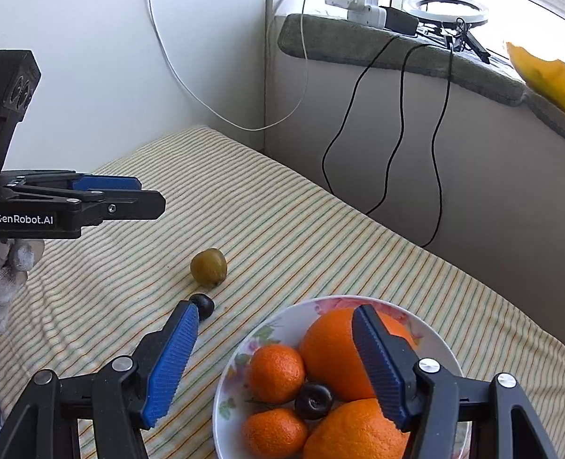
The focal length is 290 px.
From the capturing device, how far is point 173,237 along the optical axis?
0.294 m

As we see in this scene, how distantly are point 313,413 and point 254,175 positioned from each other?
0.297 m

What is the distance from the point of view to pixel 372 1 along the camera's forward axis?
34.7cm

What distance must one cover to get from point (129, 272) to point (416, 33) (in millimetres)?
570

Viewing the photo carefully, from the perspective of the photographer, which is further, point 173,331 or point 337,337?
point 337,337

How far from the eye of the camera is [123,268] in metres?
0.260

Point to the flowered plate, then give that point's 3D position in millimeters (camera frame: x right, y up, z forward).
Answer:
[233, 449], at (-28, -133, 136)

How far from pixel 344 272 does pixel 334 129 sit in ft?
0.977

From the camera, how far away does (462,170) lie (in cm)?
36.1

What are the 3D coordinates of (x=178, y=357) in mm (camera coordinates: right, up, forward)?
(-36, -44, 88)

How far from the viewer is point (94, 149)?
369mm

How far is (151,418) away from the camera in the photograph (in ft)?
0.195

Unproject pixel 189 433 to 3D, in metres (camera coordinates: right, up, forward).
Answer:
(-0.064, -0.143, 0.159)

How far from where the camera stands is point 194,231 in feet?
0.990

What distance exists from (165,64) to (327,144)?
314 millimetres

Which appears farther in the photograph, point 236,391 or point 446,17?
point 446,17

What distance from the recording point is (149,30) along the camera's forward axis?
1.068ft
